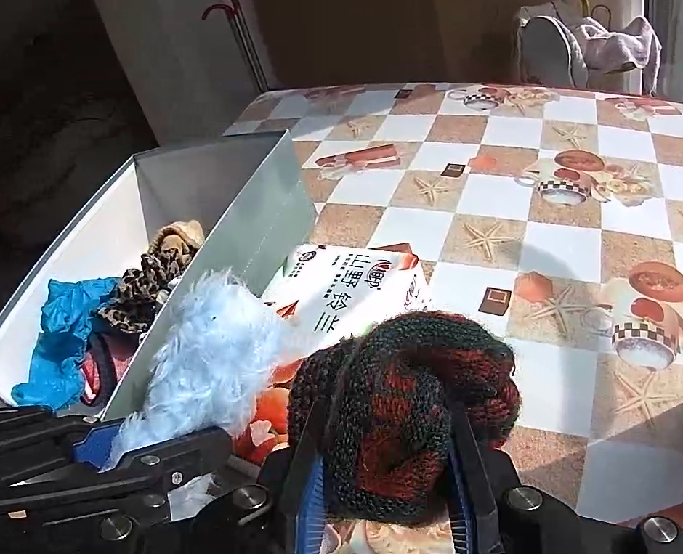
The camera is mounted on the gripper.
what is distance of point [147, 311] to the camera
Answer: around 34.3 cm
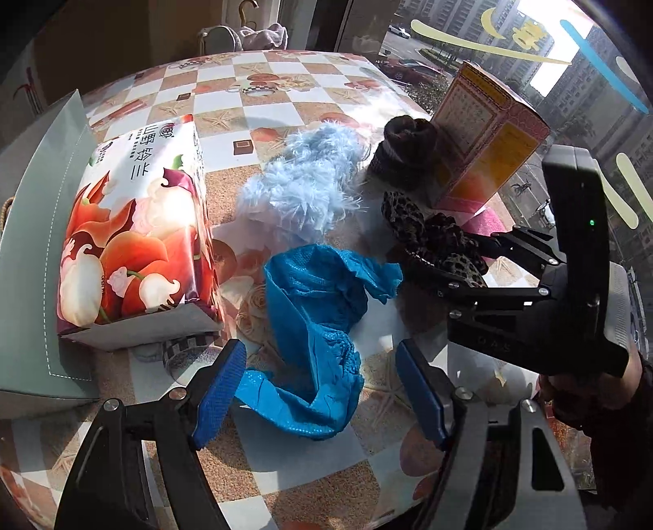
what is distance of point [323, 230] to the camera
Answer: around 16.4 cm
